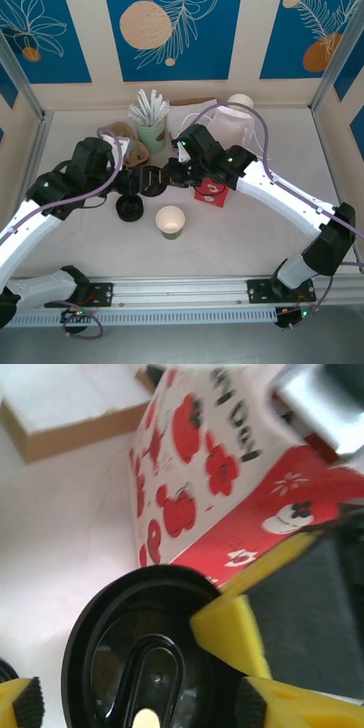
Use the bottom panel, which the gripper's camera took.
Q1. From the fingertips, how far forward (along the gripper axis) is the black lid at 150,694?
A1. 1.5 inches

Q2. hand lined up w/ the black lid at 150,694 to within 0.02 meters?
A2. no

